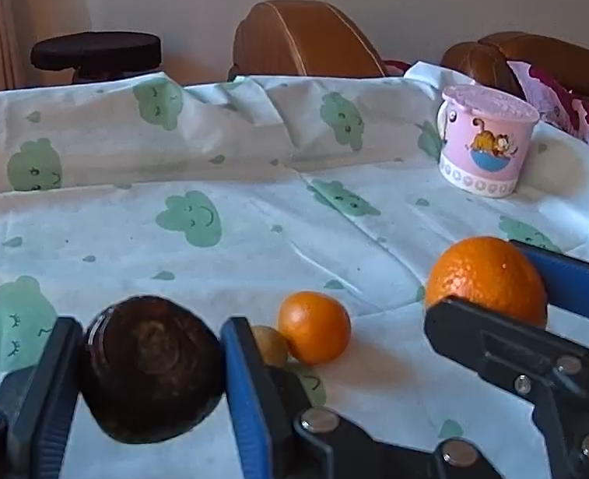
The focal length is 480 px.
How much farther away does the lid seen at column 491, row 103 sit than the dark brown round fruit seen at column 153, row 366 (mm)? Answer in JSON.
Answer: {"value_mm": 321}
The small mandarin seen at column 313, row 325: less than 100 mm from camera? Answer in JSON.
Answer: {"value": false}
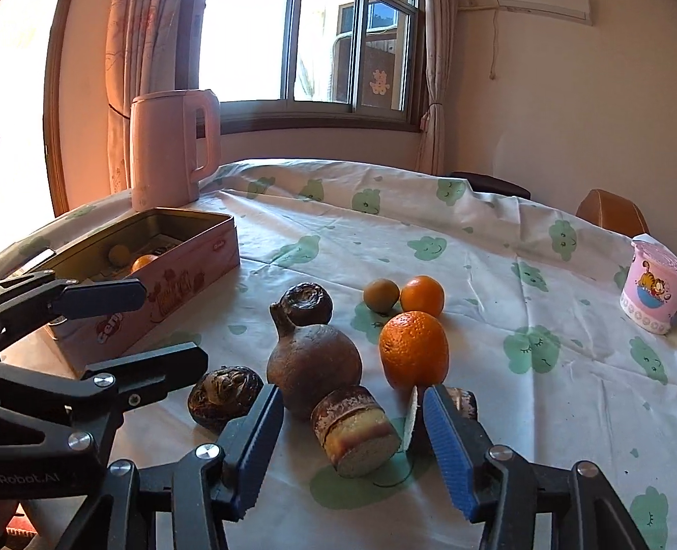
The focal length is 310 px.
How much farther away does the greenish fruit seen at column 381, row 295 sit than the brown gourd-shaped fruit seen at column 314, row 365 (mm)? Answer in JSON.
Answer: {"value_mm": 96}
The surface at column 576, row 356: less than 80 mm from camera? Answer in JSON.
Answer: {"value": false}
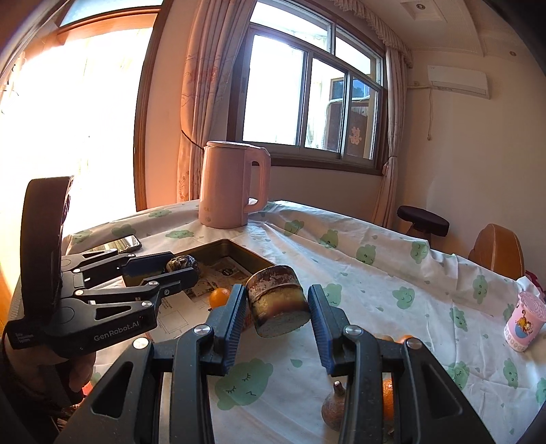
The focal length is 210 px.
How much farther away does the surface at column 347, row 229 sit than the surface at column 268, row 273 (mm)? Answer in JSON.
Answer: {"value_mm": 355}
The surface at column 416, row 144: less than 900 mm from camera? Answer in JSON.
Answer: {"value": false}
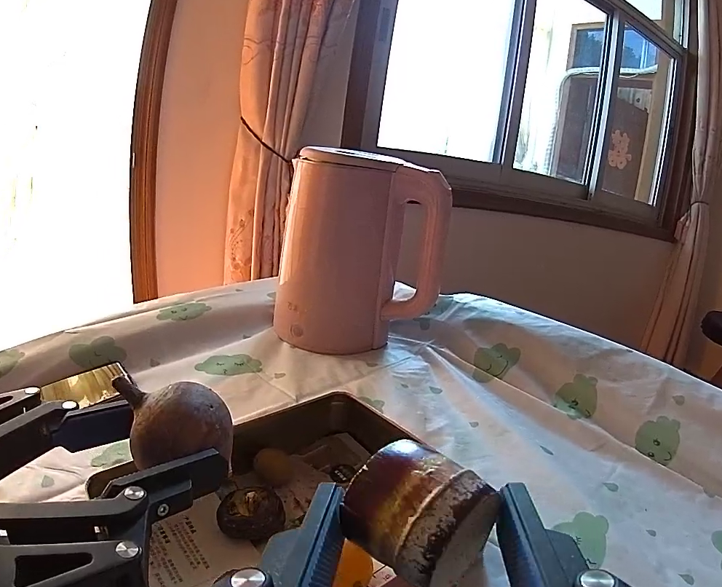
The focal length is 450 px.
How much farther away does the tin tray seen at column 339, row 412 sit than the sugarcane chunk seen at column 420, row 518 (mm)? Answer in JSON.
Answer: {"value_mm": 236}
The surface at column 212, row 177: less than 1800 mm from camera? Answer in JSON.
Answer: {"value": true}
